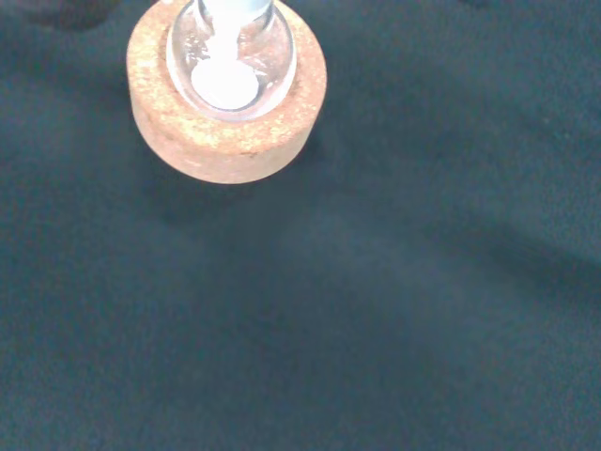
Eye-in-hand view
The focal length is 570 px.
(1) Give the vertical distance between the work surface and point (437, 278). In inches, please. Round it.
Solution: 0
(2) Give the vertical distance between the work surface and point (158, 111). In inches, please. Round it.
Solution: 1
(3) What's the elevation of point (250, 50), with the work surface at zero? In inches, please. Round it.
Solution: 2
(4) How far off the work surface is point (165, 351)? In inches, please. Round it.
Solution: 0
